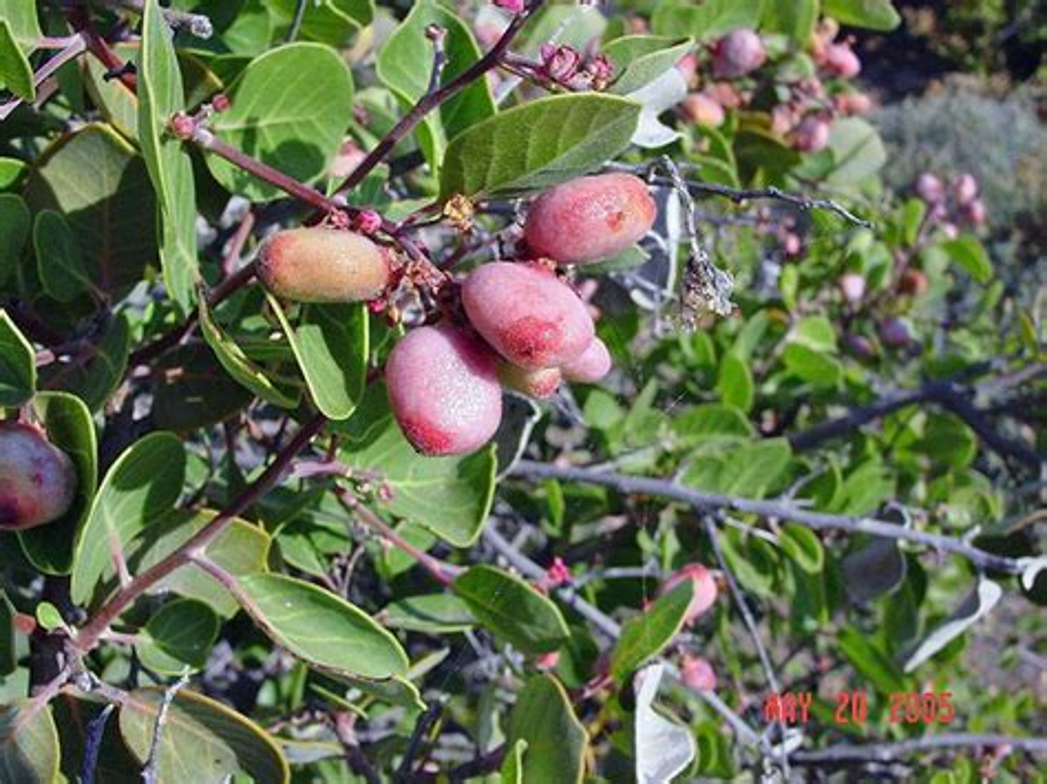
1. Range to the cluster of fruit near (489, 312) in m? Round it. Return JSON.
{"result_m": 0.22}
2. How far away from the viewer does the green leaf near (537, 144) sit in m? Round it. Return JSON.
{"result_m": 0.23}
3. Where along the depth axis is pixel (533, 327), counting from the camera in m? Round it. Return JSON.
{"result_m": 0.22}
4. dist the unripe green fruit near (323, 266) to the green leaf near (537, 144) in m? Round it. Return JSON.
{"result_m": 0.03}
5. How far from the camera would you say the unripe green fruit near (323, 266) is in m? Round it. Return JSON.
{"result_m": 0.23}
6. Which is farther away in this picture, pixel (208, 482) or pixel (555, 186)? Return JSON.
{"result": "pixel (208, 482)"}
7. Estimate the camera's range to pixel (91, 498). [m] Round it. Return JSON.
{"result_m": 0.27}
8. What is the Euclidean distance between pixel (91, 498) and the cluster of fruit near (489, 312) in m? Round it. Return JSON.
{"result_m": 0.08}
